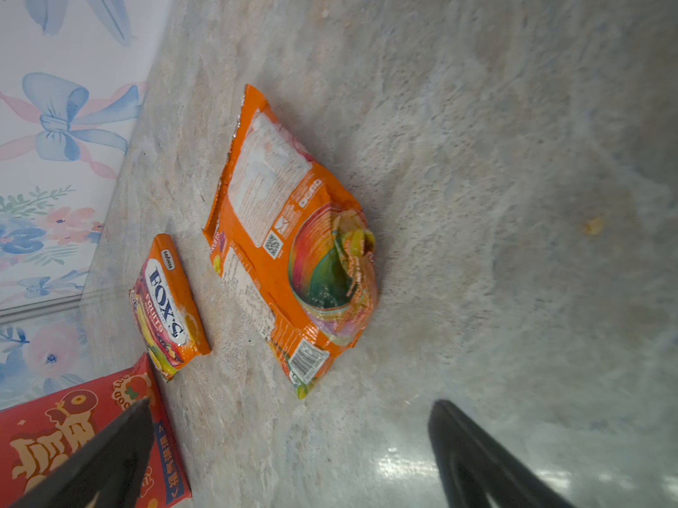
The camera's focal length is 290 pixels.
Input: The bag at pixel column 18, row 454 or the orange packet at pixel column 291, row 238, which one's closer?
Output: orange packet
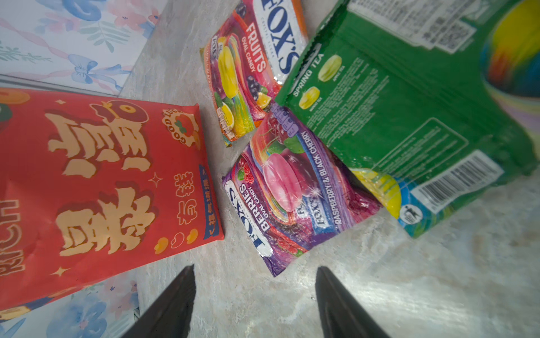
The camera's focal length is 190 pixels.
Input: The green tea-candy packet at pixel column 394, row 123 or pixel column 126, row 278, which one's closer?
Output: green tea-candy packet at pixel column 394, row 123
